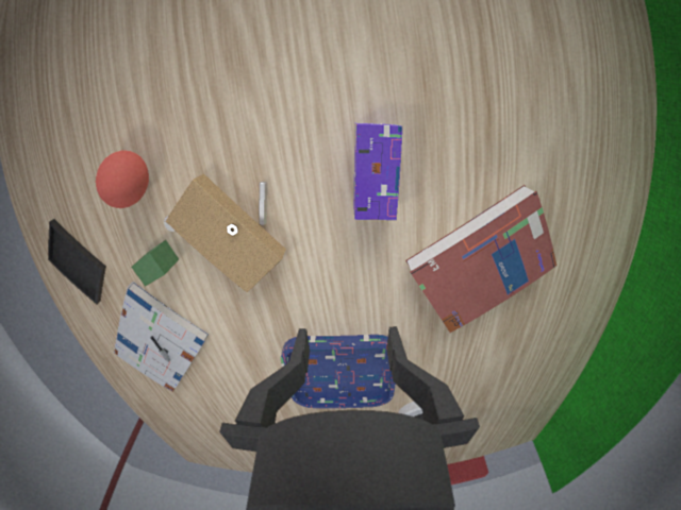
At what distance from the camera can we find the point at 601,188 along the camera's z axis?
0.277 meters

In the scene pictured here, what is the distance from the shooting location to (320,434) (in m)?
0.076

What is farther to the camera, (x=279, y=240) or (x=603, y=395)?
(x=603, y=395)

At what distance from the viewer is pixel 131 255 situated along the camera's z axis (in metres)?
0.334

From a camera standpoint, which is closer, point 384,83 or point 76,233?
point 384,83

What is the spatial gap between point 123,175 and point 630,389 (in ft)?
2.811

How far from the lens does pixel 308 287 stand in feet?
1.154

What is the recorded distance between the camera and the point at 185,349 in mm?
392

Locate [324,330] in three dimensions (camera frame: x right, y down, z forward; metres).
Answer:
(-0.023, 0.105, 0.385)

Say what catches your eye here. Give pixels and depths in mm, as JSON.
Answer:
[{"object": "tray", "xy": [345, 372], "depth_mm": 423}, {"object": "ball", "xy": [121, 179], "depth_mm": 227}, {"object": "block", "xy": [155, 262], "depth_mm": 293}, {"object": "box", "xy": [377, 170], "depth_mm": 246}, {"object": "nut", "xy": [230, 230], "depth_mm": 283}, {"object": "book", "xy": [485, 259], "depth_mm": 301}]

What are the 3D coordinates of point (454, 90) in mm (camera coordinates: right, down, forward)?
(116, -167, 242)

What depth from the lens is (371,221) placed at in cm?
31.1

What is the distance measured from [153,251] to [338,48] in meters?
0.304

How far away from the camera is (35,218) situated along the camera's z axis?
0.990ft

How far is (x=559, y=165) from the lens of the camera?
0.269 m

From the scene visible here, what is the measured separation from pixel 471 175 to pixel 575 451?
75.1 centimetres

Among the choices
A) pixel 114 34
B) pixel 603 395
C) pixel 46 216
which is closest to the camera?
pixel 114 34

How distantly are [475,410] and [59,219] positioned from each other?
34.09 inches
